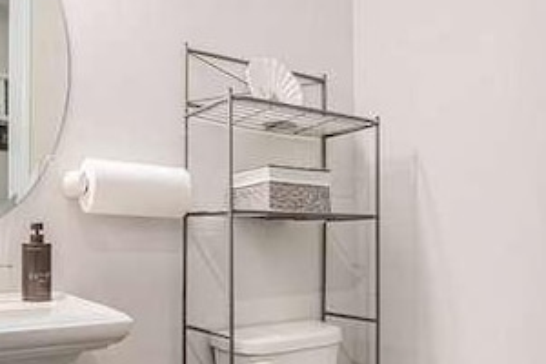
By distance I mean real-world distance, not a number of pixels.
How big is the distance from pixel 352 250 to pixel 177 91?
0.88 meters

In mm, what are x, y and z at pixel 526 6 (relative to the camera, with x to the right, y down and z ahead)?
(697, -476, 1600)

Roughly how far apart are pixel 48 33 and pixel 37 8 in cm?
7

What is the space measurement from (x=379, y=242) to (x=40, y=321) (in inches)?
49.0

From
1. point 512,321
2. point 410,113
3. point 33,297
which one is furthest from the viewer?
point 410,113

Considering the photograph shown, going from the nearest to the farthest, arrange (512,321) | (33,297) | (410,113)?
(33,297), (512,321), (410,113)

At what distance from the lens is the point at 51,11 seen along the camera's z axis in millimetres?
1489

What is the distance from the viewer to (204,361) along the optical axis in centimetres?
164

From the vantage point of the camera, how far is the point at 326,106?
2042 millimetres

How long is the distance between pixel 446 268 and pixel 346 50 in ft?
3.02

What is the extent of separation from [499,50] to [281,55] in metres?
0.70

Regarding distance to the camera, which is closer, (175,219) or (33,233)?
(33,233)

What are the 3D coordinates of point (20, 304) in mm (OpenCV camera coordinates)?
(-606, 295, 1196)

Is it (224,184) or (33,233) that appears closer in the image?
(33,233)

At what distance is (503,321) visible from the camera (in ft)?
5.11

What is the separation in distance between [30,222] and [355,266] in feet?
3.89

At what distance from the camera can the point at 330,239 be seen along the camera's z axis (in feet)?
6.55

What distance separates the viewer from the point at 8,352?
3.05ft

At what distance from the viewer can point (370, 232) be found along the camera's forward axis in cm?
202

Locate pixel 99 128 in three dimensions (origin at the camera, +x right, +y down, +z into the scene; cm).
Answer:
(-51, -15, 152)

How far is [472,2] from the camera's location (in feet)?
5.71

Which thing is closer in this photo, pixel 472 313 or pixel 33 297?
pixel 33 297

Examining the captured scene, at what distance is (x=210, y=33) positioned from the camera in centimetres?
177
